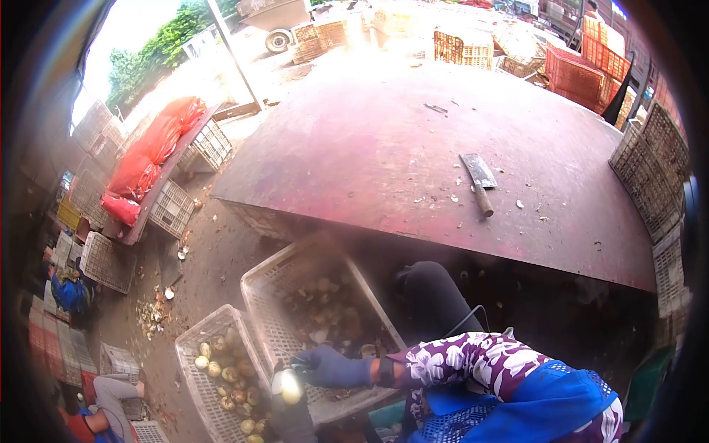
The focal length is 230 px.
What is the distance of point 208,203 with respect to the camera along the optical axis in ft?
4.18

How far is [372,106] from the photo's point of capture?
82.7 cm

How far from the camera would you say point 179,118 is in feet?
3.64

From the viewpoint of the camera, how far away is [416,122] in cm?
74.7

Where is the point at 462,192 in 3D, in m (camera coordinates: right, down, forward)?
(0.304, -0.115, 0.573)

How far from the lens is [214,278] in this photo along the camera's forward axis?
101.2 cm

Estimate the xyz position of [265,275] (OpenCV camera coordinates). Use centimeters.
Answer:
(-29.6, 14.2, 72.5)

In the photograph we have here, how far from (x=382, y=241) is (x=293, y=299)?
43.4 centimetres

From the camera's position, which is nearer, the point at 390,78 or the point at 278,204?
the point at 278,204

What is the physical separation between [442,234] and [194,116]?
174.7 cm

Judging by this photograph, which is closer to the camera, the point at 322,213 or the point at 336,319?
the point at 322,213

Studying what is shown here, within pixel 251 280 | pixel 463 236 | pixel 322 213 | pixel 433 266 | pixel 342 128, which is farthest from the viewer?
pixel 342 128

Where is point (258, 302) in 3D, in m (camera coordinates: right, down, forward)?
(-0.317, 0.230, 0.692)

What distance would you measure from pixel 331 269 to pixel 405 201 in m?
0.44

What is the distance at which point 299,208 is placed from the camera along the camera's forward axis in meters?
0.64

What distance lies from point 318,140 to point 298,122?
0.607ft

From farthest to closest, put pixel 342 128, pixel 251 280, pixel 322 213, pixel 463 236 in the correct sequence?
pixel 342 128 > pixel 251 280 > pixel 322 213 > pixel 463 236

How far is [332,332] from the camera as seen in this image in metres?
0.78

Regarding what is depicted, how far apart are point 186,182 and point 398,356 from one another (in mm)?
1899

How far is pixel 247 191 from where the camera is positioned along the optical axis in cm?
71.5

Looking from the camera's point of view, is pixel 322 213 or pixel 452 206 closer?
pixel 452 206

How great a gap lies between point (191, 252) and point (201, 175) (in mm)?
646

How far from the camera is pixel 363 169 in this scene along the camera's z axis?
2.195ft
